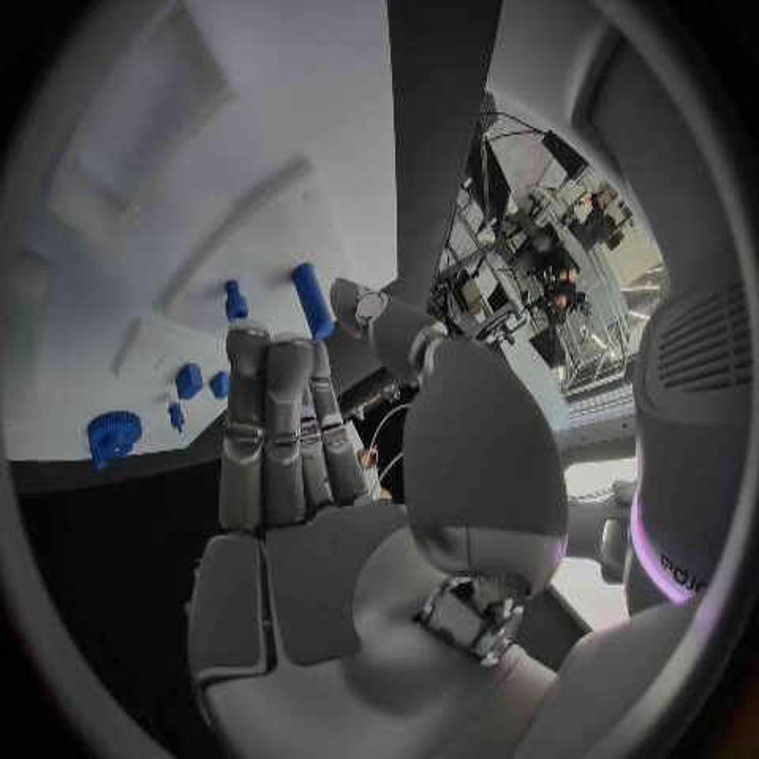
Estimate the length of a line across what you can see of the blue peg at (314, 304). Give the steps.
Physical span ≈ 4.6 cm
Edges: (298, 264), (327, 337)
Span in pixels = √((327 - 298)² + (337 - 264)²) = 79 px
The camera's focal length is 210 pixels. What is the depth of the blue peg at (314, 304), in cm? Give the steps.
Distance = focal length · physical span / span in pixels = 210 · 4.6 / 79 = 12.2 cm
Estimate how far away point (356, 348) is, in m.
0.369
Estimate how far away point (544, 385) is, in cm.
247.1
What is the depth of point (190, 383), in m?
0.125
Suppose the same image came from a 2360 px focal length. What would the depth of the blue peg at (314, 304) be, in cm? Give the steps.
Distance = focal length · physical span / span in pixels = 2360 · 4.6 / 79 = 137.4 cm
